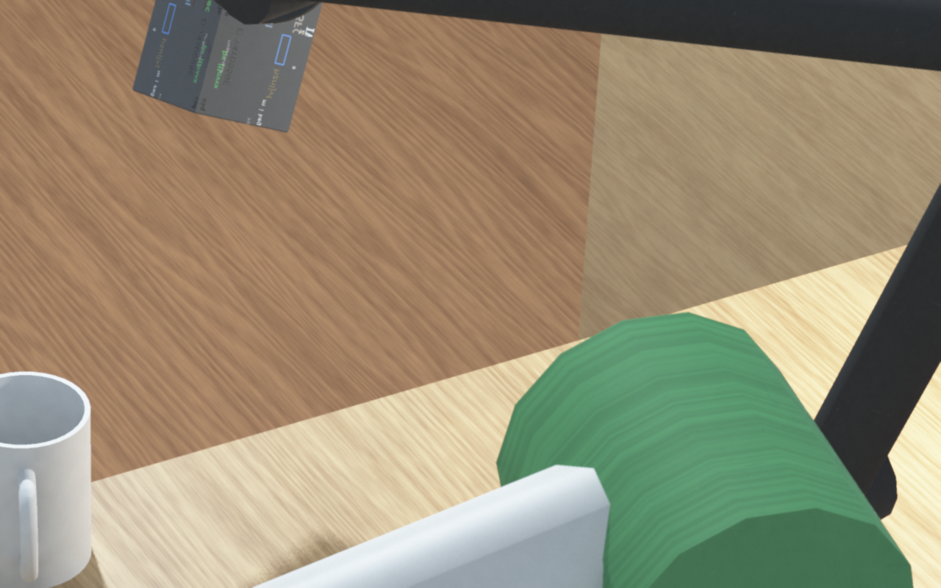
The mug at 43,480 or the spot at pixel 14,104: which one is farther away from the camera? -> the spot at pixel 14,104
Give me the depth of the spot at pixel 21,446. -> approximately 6.9 ft
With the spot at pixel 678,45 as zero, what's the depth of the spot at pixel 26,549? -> approximately -4.8 ft
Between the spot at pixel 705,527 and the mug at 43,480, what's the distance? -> approximately 3.2 ft
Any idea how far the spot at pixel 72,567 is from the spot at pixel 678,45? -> approximately 4.9 ft
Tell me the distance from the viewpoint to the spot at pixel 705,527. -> approximately 4.0 ft
